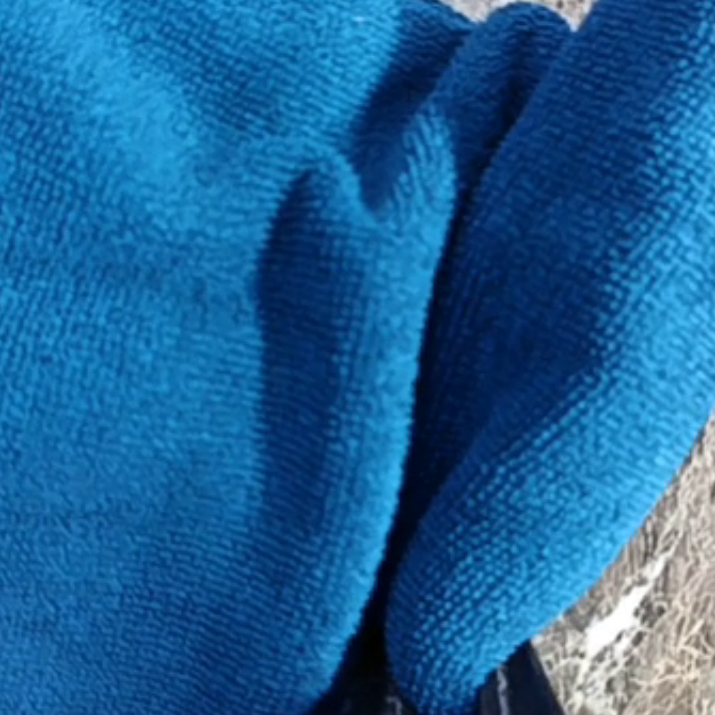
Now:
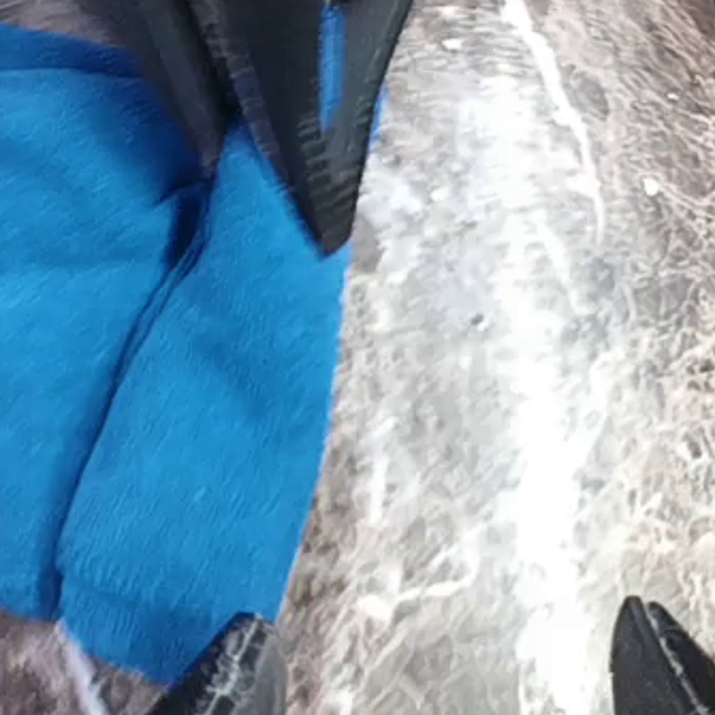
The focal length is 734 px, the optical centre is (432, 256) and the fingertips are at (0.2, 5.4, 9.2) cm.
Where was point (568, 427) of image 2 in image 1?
[650, 548]
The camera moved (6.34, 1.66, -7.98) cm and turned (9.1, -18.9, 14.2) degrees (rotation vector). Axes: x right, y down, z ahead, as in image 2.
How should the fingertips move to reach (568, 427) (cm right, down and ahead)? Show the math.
In image 1: (650, 548)
Lens distortion: significant, but it mostly cancels in the depth
Corrected for the turn = (650, 548) rotated by (-9.1, 18.9, -14.2) degrees = (1097, 653)
Shift in x = 1097 - 568 = 529 px
Pixels from centre = 1097 - 432 = 665 px
Depth = (focal length × move right - pixels from centre × move ahead) / shift = (734 × 6.34 - 665 × (-7.98)) / 529 = (4653.56 - (-5306.7)) / 529 = 9960.26 / 529 = 18.8 cm
Right of the camera ≈ 3.6 cm
Down from the camera ≈ 4.5 cm
From the fingertips = (right, down, depth) - fingertips = (3.6, 4.5, 18.8) - (0.2, 5.4, 9.2) = (3.4, -0.9, 9.6) cm
Would the fingertips close on that exact spot? no
